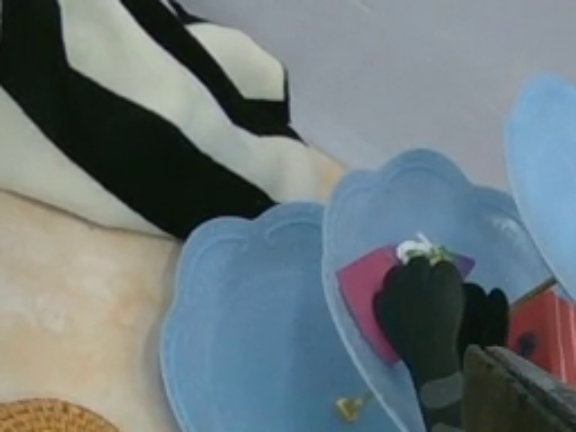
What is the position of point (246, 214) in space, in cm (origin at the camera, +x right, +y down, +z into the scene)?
(-2.7, 0.0, 58.6)

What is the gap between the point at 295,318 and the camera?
582mm

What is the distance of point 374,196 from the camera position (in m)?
0.50

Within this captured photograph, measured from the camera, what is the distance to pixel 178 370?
0.50m

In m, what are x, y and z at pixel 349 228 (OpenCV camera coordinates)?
(0.028, 0.006, 0.480)

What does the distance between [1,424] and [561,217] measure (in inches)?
10.18

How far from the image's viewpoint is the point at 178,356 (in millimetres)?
502

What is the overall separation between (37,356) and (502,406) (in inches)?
14.36

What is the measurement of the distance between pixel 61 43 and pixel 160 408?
20.0cm

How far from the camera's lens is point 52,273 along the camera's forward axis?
497mm

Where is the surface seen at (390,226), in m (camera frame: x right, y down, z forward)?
(0.050, 0.006, 0.506)

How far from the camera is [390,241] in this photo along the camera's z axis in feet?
1.65

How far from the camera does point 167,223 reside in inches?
21.66

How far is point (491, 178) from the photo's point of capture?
2.452 ft

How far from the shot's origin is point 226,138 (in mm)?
590
